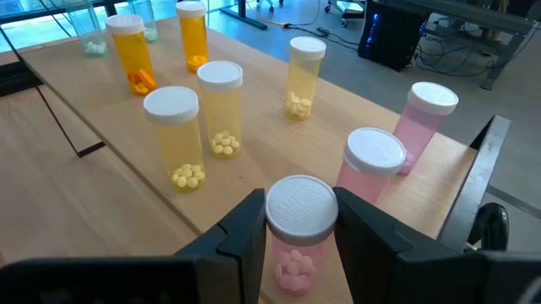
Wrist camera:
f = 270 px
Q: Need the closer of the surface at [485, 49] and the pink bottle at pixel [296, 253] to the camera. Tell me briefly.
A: The pink bottle at pixel [296, 253] is closer.
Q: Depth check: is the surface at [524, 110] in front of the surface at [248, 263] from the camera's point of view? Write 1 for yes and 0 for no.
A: 0
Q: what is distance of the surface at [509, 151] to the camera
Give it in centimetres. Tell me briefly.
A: 177.9cm or so.
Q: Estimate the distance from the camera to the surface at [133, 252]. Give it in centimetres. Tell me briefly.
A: Approximately 29.1cm.
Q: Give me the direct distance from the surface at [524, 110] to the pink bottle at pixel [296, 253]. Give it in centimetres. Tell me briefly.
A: Best guess: 287.7cm.
